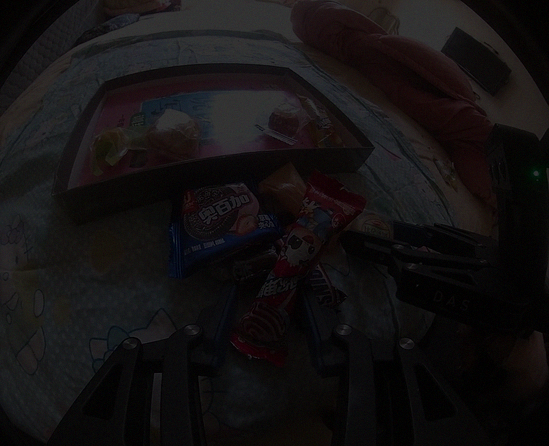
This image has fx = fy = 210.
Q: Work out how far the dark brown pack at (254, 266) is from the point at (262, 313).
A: 2.9 cm
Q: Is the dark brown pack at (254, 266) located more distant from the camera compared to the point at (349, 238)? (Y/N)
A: N
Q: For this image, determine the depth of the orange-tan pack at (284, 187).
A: 14.9 cm
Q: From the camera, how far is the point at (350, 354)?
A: 6.2 cm
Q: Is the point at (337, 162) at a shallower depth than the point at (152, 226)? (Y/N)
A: N
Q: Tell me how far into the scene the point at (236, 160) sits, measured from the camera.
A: 14.3 cm
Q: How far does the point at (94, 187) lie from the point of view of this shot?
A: 10.2 cm
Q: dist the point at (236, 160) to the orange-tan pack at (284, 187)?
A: 4.0 cm
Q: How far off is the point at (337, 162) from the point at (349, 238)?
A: 8.9 cm
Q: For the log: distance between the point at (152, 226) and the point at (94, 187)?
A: 5.3 cm
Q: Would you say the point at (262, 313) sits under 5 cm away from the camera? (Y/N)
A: N
